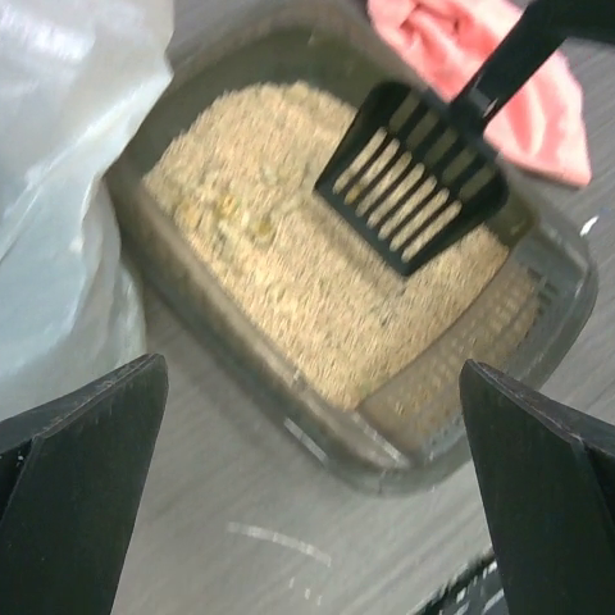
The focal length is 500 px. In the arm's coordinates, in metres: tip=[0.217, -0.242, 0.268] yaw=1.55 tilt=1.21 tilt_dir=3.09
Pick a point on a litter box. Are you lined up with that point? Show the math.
Litter box: pixel (400, 441)
Going straight down, the gripper lands at: (282, 436)
Error right in the picture ≈ 0.071 m
Error up in the picture ≈ -0.009 m
Picture right, in the arm's axes = (cos(yaw), sin(yaw)) = (cos(1.55), sin(1.55)) = (0.021, 1.000)
Picture up, in the arm's axes = (-sin(yaw), cos(yaw)) = (-1.000, 0.021)
Move = error right · picture right + error up · picture up = 0.071 · (0.021, 1.000) + (-0.009) · (-1.000, 0.021) = (0.010, 0.071) m
Goal = tip + move = (0.217, -0.242) + (0.010, 0.071) = (0.227, -0.171) m
Length of the move = √(0.010² + 0.071²) = 0.072 m
Lined up (within 0.02 m)? 0.072 ≥ 0.02, so no
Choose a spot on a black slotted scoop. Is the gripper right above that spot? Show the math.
Black slotted scoop: pixel (414, 178)
Going straight down, the gripper lands at: (282, 436)
Error right in the picture ≈ 0.075 m
Error up in the picture ≈ 0.150 m
Picture right, in the arm's axes = (cos(yaw), sin(yaw)) = (cos(1.55), sin(1.55)) = (0.021, 1.000)
Picture up, in the arm's axes = (-sin(yaw), cos(yaw)) = (-1.000, 0.021)
Move = error right · picture right + error up · picture up = 0.075 · (0.021, 1.000) + 0.150 · (-1.000, 0.021) = (-0.148, 0.078) m
Goal = tip + move = (0.217, -0.242) + (-0.148, 0.078) = (0.069, -0.164) m
Length of the move = √((-0.148)² + 0.078²) = 0.167 m
Lined up (within 0.02 m)? 0.167 ≥ 0.02, so no
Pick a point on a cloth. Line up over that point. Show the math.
Cloth: pixel (442, 37)
Going straight down, the gripper lands at: (282, 436)
Error right in the picture ≈ 0.137 m
Error up in the picture ≈ 0.365 m
Picture right, in the arm's axes = (cos(yaw), sin(yaw)) = (cos(1.55), sin(1.55)) = (0.021, 1.000)
Picture up, in the arm's axes = (-sin(yaw), cos(yaw)) = (-1.000, 0.021)
Move = error right · picture right + error up · picture up = 0.137 · (0.021, 1.000) + 0.365 · (-1.000, 0.021) = (-0.362, 0.145) m
Goal = tip + move = (0.217, -0.242) + (-0.362, 0.145) = (-0.145, -0.097) m
Length of the move = √((-0.362)² + 0.145²) = 0.390 m
Already lined up (within 0.02 m)? 0.390 ≥ 0.02, so no
